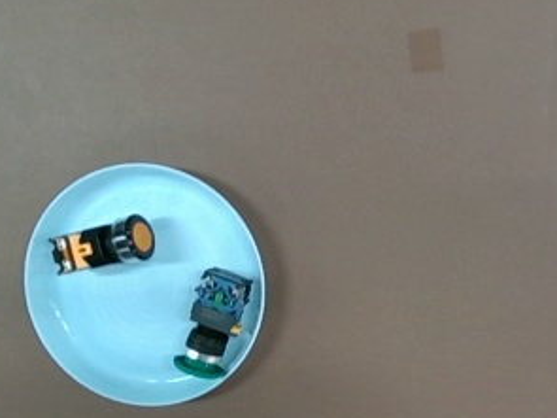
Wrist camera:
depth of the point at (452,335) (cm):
54
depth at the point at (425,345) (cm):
55
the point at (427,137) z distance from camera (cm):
54
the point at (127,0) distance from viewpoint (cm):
58
